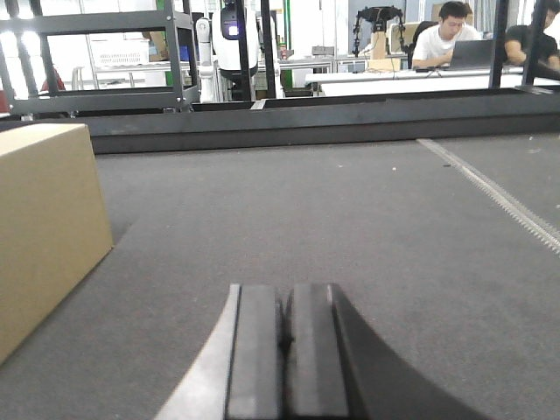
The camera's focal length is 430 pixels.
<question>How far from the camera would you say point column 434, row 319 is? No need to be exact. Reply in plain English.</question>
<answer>I'd say 369mm.</answer>
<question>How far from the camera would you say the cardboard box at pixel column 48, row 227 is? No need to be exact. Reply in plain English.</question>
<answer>I'd say 425mm.</answer>
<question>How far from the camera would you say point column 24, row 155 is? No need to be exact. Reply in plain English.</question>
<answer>I'd say 383mm.</answer>
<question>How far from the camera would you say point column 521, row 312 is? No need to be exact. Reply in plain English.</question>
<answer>I'd say 371mm.</answer>
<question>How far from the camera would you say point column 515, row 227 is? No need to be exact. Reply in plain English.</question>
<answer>I'd say 526mm.</answer>
